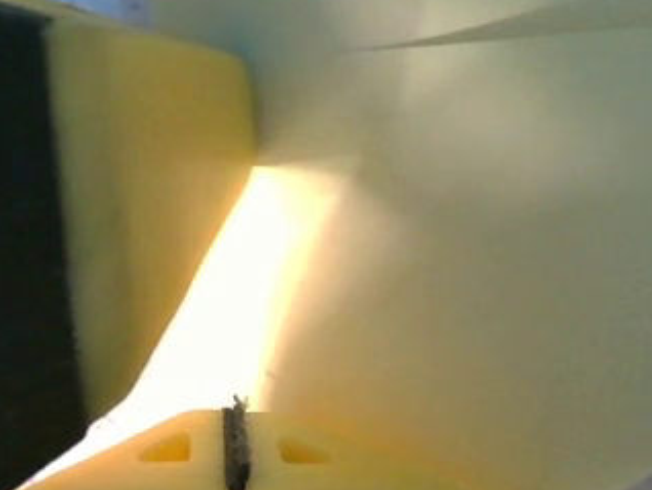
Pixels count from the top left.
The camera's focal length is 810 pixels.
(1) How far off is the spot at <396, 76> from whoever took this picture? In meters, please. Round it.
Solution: 0.08 m
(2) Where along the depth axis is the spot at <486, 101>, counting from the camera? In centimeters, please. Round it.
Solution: 8 cm
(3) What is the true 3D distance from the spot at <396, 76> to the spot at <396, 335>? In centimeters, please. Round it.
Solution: 3 cm
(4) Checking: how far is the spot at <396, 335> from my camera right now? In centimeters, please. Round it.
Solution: 9 cm
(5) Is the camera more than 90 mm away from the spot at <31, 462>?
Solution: nope
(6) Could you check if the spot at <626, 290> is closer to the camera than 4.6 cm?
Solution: nope
